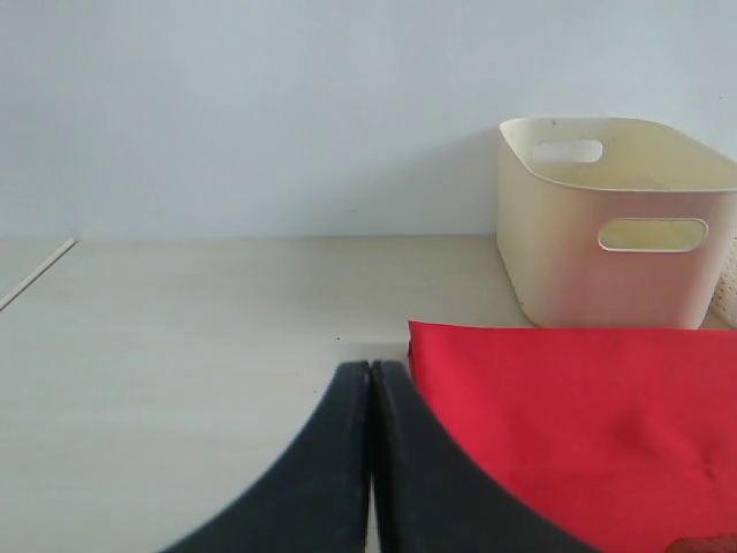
the cream bin at [610, 219] less than 31 in from the end effector fingertips
Answer yes or no. Yes
